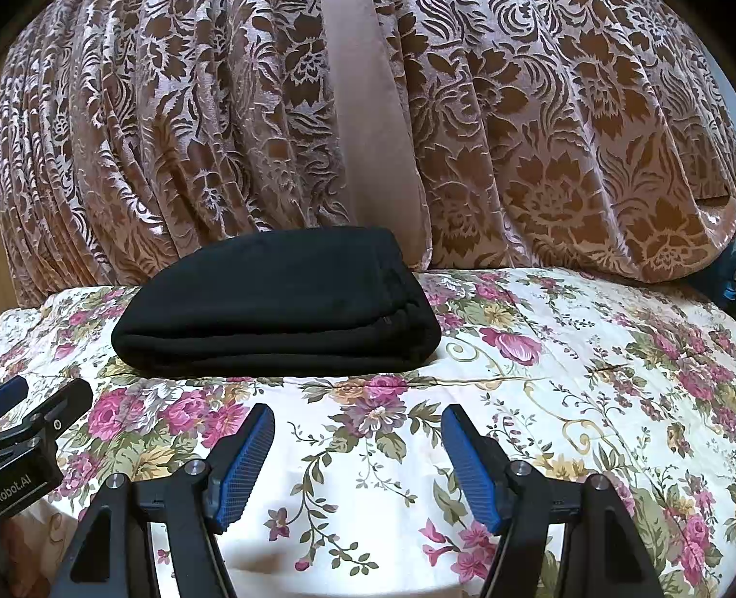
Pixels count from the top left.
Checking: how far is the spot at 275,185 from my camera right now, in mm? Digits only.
400

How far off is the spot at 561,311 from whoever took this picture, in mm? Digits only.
339

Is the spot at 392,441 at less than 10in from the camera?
yes

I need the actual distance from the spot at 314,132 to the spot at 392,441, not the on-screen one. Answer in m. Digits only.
0.452

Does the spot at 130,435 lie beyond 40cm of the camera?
no

